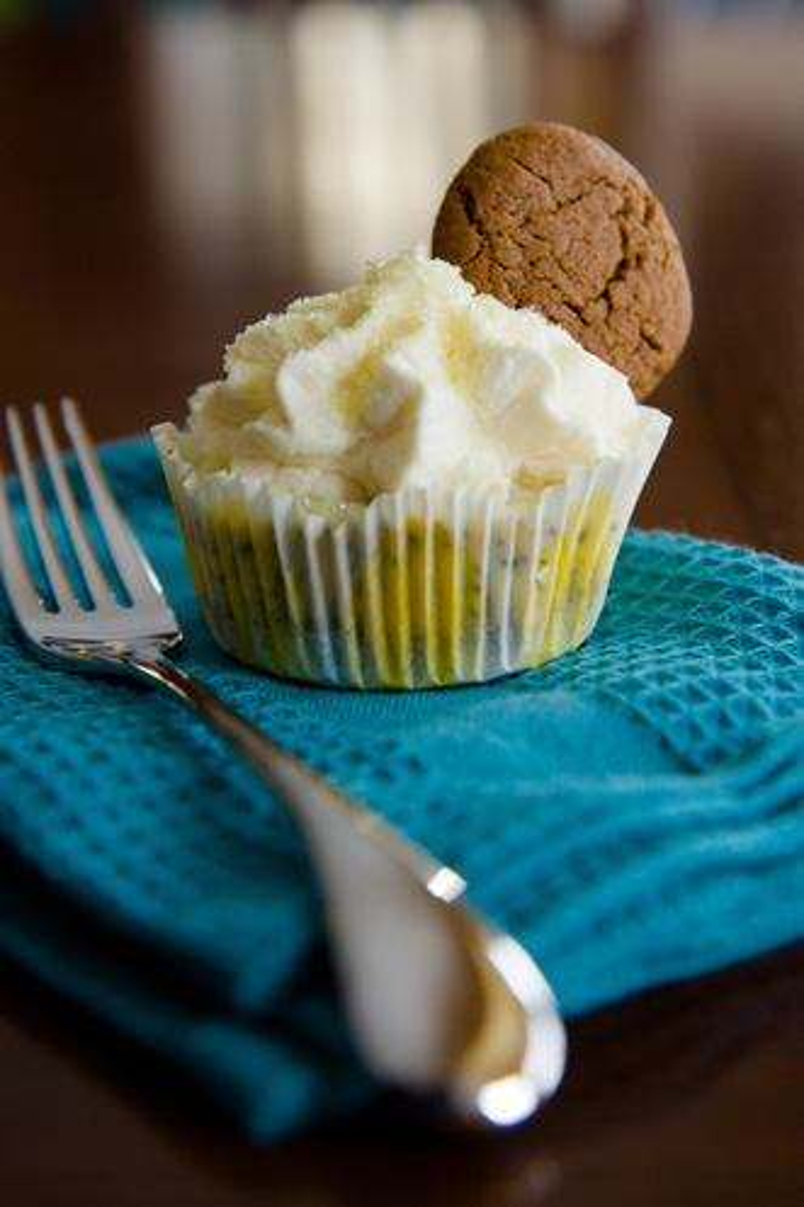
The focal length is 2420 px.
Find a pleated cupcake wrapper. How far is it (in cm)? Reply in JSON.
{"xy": [402, 574], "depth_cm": 31.7}
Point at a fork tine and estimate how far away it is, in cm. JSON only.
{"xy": [110, 513], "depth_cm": 37.0}
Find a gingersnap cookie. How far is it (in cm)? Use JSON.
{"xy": [572, 244], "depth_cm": 34.8}
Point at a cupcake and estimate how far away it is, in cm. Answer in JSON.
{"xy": [406, 484], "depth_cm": 31.0}
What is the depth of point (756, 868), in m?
0.27
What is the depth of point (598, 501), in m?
0.32
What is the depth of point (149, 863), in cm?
26.9
